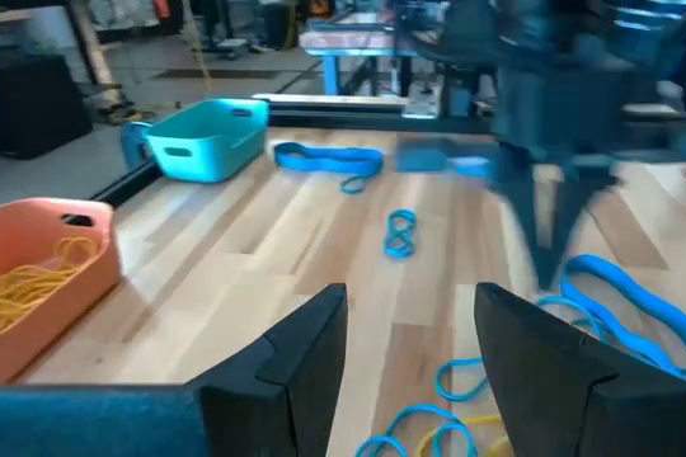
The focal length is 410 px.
Nudging the teal basket at column 221, row 140 so it sits further from the image's vertical centre line means moving it which way, right or left?
Options: right | left
left
In a list sorted by decreasing x-coordinate, would an object exactly at the image centre come after or before the teal basket at column 221, row 140?
Options: before | after
before
